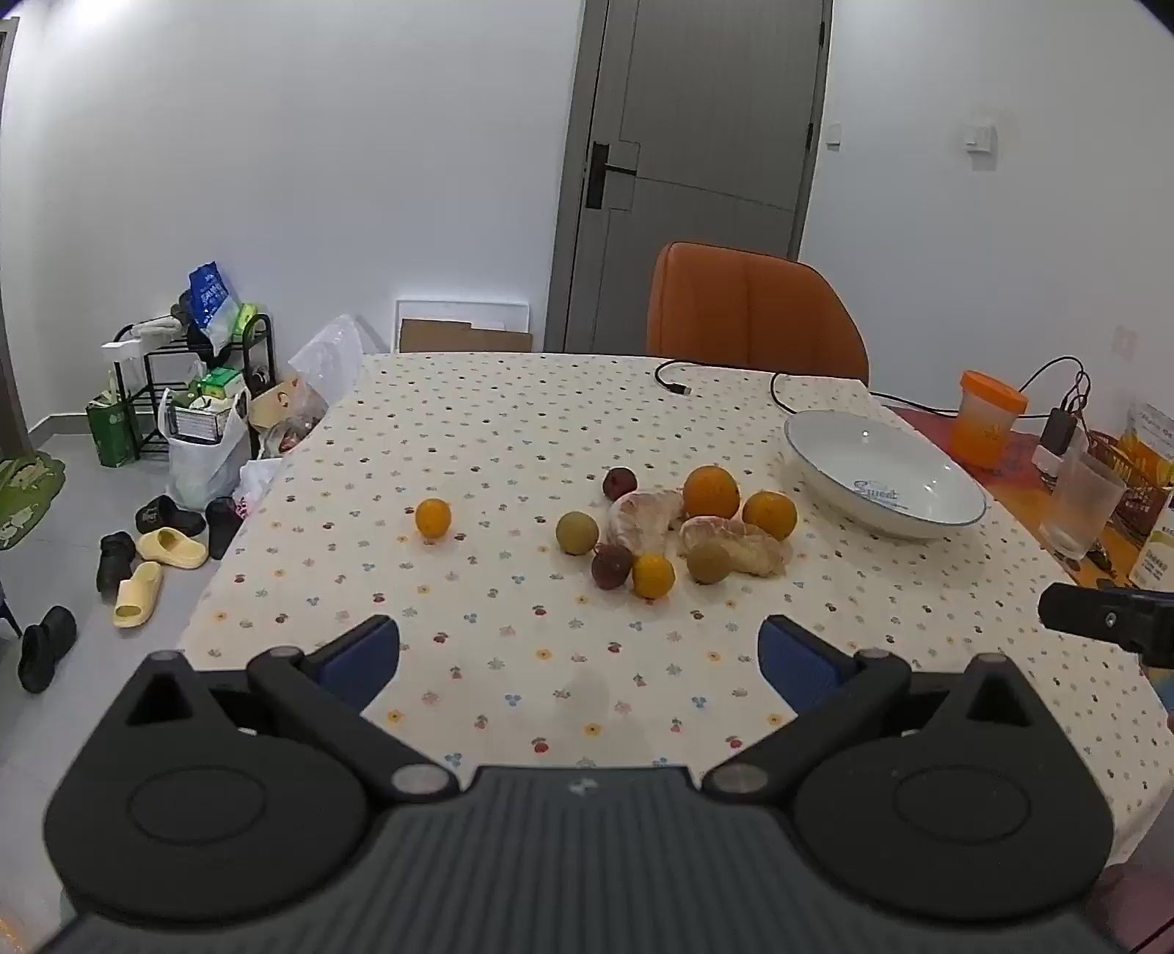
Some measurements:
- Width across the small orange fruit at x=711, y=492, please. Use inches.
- Best guess: 1.6 in.
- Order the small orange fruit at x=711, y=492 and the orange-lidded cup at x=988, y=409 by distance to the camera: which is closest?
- Going with the small orange fruit.
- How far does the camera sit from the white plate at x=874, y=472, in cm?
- Somewhere near 49.1 cm.
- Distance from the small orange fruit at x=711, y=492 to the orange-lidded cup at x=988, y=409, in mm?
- It's about 475 mm.
